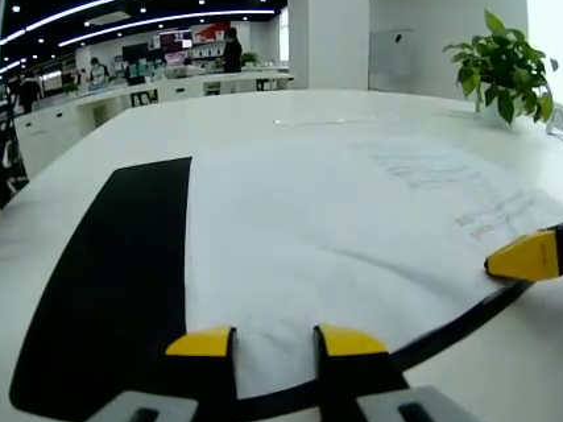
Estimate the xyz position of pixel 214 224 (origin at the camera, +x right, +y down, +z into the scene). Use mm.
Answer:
(-51, 11, 207)

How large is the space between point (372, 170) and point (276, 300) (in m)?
0.19

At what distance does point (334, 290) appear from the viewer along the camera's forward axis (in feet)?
0.47

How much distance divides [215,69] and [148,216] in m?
4.53

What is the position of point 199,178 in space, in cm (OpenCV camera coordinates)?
(-8.6, -3.4, 28.2)

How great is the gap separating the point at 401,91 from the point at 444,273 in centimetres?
350.7

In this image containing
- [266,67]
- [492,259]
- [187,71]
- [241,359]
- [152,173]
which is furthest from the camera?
[266,67]

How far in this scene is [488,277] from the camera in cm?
13.4

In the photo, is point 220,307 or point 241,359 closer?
point 241,359

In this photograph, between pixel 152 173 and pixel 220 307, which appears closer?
pixel 220 307

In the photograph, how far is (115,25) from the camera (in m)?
4.46

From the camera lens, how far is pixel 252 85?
4496 millimetres

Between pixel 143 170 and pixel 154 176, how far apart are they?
0.105 ft

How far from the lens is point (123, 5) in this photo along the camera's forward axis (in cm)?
395.9

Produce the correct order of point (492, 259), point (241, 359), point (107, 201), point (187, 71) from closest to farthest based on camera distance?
point (241, 359)
point (492, 259)
point (107, 201)
point (187, 71)

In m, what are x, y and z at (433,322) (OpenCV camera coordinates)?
(0.077, 0.057, 0.118)

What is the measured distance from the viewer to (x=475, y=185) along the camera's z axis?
244mm

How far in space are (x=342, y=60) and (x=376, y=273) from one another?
2997 millimetres

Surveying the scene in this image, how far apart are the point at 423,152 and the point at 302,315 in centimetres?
29.6

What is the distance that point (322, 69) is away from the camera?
2.58 metres

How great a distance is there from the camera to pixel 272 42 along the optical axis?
19.625ft

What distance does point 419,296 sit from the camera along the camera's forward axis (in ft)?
0.44
